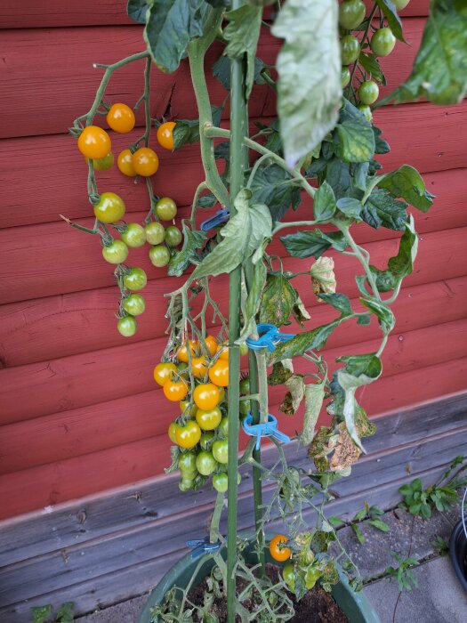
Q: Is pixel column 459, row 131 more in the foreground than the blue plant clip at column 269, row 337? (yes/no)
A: No.
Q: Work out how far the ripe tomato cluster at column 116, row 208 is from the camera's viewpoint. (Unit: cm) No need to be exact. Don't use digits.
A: Fifty-seven centimetres.
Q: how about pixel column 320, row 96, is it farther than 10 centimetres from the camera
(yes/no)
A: Yes.
